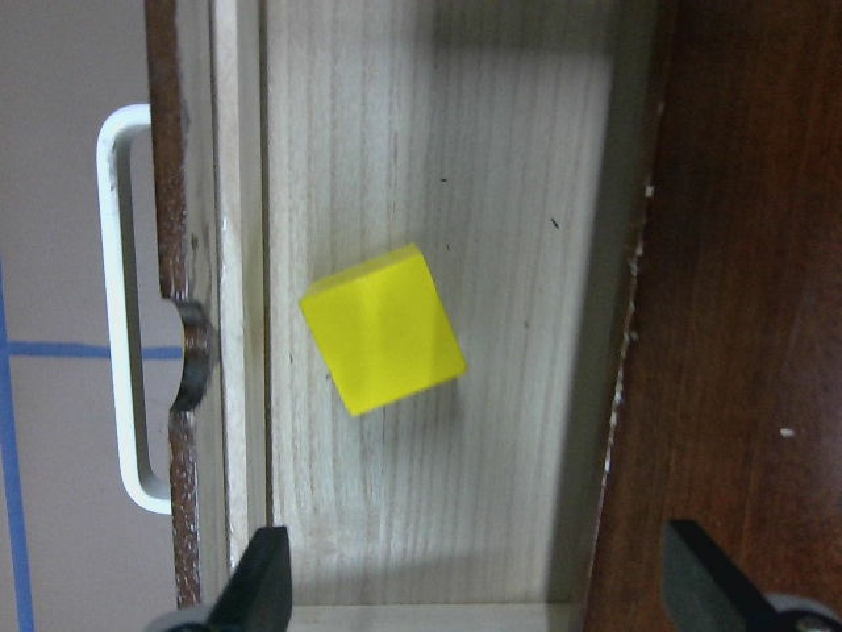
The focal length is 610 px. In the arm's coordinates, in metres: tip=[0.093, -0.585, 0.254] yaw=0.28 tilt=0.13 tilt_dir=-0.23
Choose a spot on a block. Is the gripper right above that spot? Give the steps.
Block: pixel (375, 316)
Going straight down, the gripper lands at: (421, 393)
Gap right in the picture ≈ -0.021 m
Gap up in the picture ≈ 0.046 m
Picture right, in the arm's axes = (cos(yaw), sin(yaw)) = (cos(0.28), sin(0.28)) = (0.961, 0.276)
Picture up, in the arm's axes = (-sin(yaw), cos(yaw)) = (-0.276, 0.961)
Move = gap right × picture right + gap up × picture up = -0.021 × (0.961, 0.276) + 0.046 × (-0.276, 0.961) = (-0.033, 0.038) m
New position = tip + move = (0.093, -0.585) + (-0.033, 0.038) = (0.060, -0.547) m
Distance to move = √((-0.033)² + 0.038²) = 0.050 m
Lined up (within 0.02 m)? 0.050 ≥ 0.02, so no
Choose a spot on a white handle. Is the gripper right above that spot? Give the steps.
White handle: pixel (148, 490)
Going straight down, the gripper lands at: (421, 393)
Gap right in the picture ≈ -0.119 m
Gap up in the picture ≈ -0.029 m
Picture right, in the arm's axes = (cos(yaw), sin(yaw)) = (cos(0.28), sin(0.28)) = (0.961, 0.276)
Picture up, in the arm's axes = (-sin(yaw), cos(yaw)) = (-0.276, 0.961)
Move = gap right × picture right + gap up × picture up = -0.119 × (0.961, 0.276) + (-0.029) × (-0.276, 0.961) = (-0.106, -0.061) m
New position = tip + move = (0.093, -0.585) + (-0.106, -0.061) = (-0.013, -0.646) m
Distance to move = √((-0.106)² + (-0.061)²) = 0.122 m
Lined up (within 0.02 m)? 0.122 ≥ 0.02, so no
